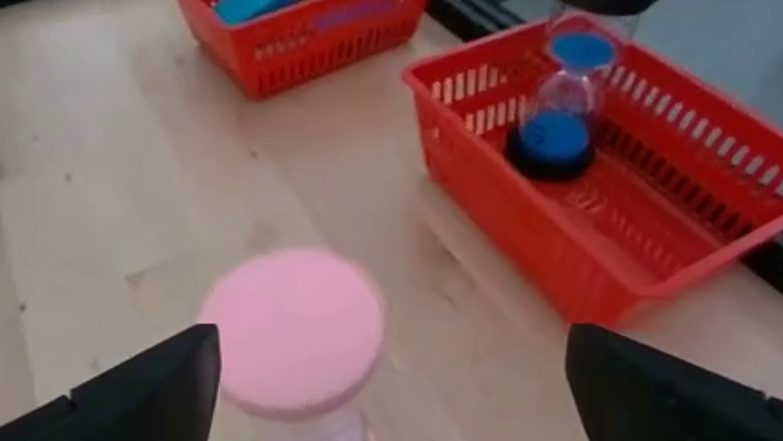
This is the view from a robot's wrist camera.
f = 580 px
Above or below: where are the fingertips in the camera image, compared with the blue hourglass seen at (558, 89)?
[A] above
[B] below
B
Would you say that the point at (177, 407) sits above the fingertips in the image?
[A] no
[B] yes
A
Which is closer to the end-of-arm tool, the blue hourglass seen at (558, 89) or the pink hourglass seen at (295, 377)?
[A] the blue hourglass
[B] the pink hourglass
B
